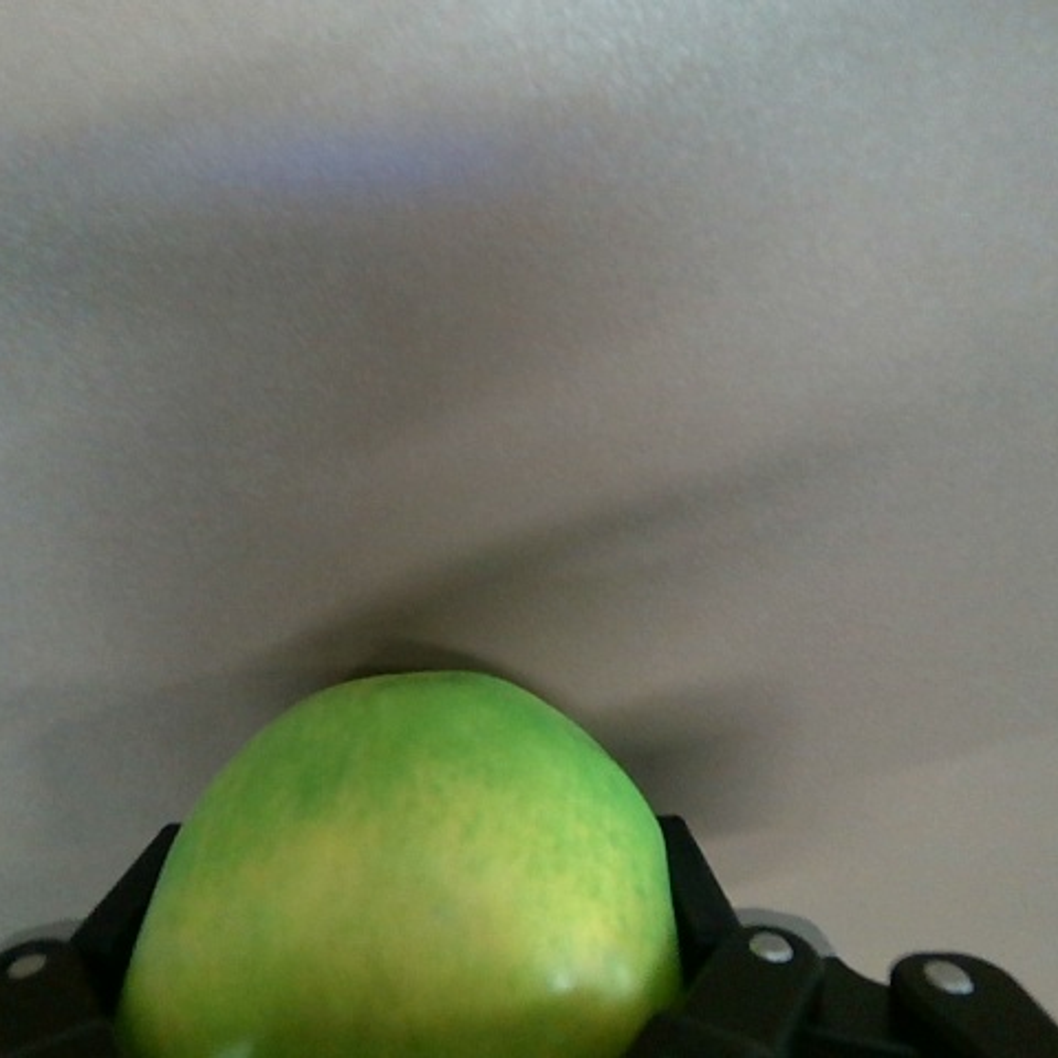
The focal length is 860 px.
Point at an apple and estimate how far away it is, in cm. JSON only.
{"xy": [419, 869], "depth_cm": 9.9}
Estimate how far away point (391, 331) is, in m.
0.12
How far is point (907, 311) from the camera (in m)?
0.12
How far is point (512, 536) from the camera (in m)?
0.14
